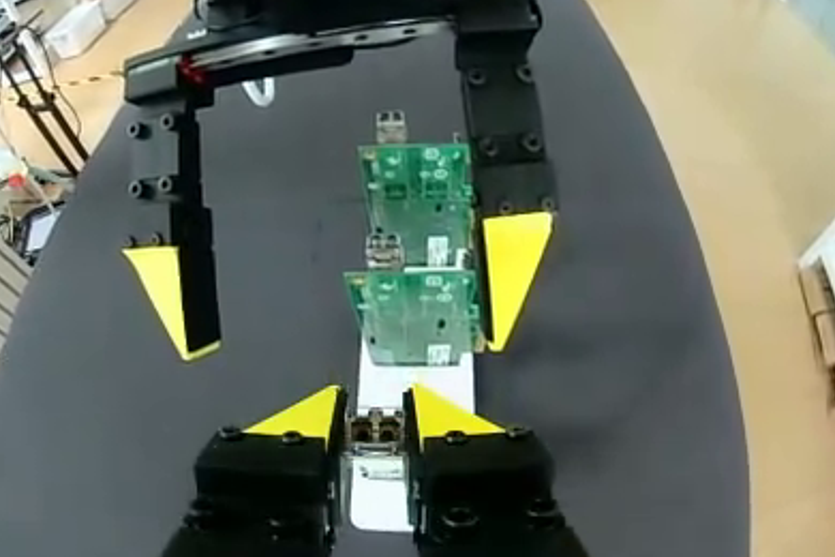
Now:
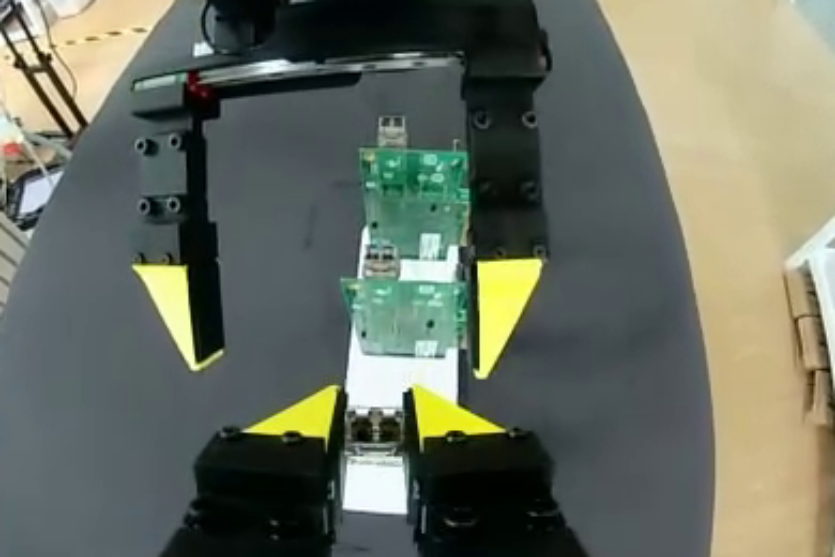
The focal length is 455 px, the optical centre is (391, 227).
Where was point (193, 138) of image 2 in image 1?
[186, 120]
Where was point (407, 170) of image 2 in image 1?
[409, 167]
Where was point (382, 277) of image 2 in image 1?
[386, 269]
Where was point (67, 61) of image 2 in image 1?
[71, 100]
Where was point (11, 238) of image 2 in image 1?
[17, 271]
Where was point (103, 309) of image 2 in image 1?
[107, 332]
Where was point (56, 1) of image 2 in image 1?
[58, 42]
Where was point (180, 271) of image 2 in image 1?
[171, 252]
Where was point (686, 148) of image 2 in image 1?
[691, 157]
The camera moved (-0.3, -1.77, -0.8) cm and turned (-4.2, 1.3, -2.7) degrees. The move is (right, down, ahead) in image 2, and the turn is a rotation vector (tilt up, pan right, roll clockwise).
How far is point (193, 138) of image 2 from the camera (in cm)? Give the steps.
Match in image 1: (186, 120)
Lens distortion: too large to triangulate
Estimated depth ≈ 14.1 cm
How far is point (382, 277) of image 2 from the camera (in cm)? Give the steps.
Match in image 1: (386, 269)
Lens distortion: small
With the camera's turn undone = (386, 269) rotated by (4.2, -1.3, 2.7) degrees = (375, 235)
Disparity in y = 235 - 277 = -42 px
Pixels from centre = 235 - 227 = 8 px
Depth = (focal length × move down - pixels from centre × move ahead) / disparity = (455 × (-1.77) - 8 × (-0.8)) / (-42) = (-805.35 - (-6.4)) / (-42) = -798.95 / (-42) = 19.0 cm
